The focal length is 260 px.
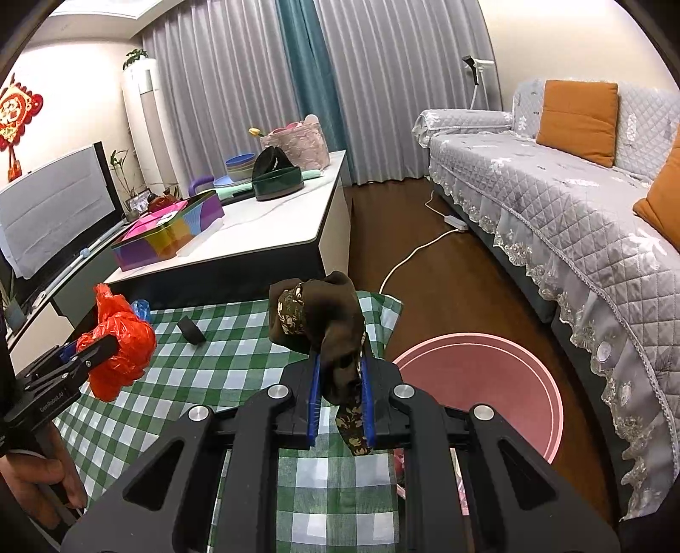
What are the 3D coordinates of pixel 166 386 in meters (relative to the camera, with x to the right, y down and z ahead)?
(-0.265, 0.164, 0.311)

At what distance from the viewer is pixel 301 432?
62 millimetres

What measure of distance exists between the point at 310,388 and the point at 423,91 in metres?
2.310

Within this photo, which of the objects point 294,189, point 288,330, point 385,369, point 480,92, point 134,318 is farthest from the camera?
point 480,92

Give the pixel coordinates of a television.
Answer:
(55, 209)

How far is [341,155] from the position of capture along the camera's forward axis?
114.8cm

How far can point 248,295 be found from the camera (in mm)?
446

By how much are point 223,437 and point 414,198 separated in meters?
1.821

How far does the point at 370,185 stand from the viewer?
2.115 metres

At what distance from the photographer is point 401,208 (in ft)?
5.146

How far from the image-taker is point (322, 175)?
0.798 metres

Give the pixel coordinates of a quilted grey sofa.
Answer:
(565, 199)

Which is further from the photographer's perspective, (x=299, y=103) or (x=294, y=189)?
(x=299, y=103)

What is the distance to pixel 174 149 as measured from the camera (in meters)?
1.679

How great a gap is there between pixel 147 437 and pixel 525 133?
2021mm

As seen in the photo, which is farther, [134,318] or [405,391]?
[134,318]

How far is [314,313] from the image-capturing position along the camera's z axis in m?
0.105

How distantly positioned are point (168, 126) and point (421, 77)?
7.006ft

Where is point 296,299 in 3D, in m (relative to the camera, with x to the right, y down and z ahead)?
(-0.019, 0.009, 0.113)
